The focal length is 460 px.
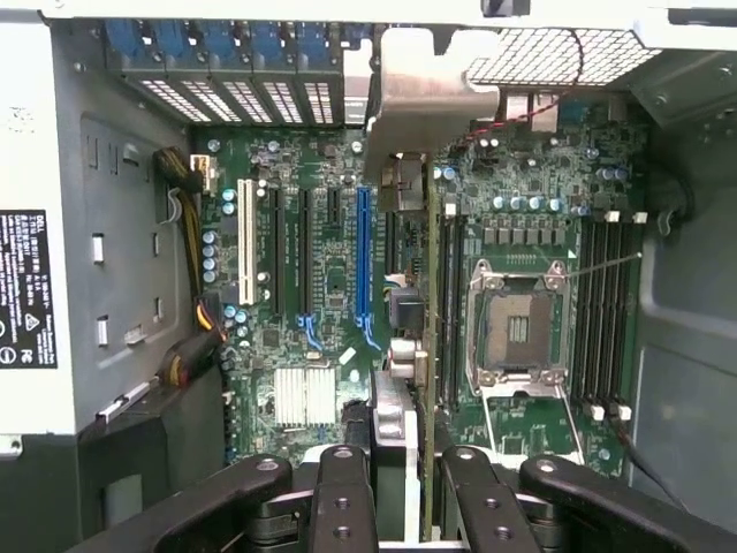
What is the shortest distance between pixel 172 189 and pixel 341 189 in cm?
11.2

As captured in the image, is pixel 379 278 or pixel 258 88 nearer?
pixel 258 88

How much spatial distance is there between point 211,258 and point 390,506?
0.802 feet

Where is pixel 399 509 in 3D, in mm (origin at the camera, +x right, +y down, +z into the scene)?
(8, 58, 115)

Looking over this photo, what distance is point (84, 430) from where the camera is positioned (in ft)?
0.63

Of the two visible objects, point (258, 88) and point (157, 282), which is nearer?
point (258, 88)

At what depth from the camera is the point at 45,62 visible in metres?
0.17

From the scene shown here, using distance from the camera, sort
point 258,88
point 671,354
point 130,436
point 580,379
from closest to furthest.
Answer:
1. point 130,436
2. point 258,88
3. point 671,354
4. point 580,379

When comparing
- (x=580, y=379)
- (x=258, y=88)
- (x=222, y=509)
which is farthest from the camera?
(x=580, y=379)

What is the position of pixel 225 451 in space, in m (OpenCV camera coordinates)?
(-0.105, 0.125, 0.333)

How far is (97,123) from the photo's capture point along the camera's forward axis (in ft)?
0.67

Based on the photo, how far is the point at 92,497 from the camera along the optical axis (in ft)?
0.64

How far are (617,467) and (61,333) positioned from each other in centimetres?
38.3

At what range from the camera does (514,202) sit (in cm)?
32.2

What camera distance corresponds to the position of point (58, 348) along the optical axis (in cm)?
18.4

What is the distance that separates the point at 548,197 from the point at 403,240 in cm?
11.1

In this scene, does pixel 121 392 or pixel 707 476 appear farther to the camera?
pixel 707 476

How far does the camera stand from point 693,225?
0.951 feet

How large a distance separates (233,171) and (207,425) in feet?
0.57

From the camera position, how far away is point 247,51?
0.21 metres

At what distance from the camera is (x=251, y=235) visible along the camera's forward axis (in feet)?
1.02

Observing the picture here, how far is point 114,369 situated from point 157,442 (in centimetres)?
4.1

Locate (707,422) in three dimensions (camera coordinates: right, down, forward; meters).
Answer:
(0.208, 0.086, 0.274)
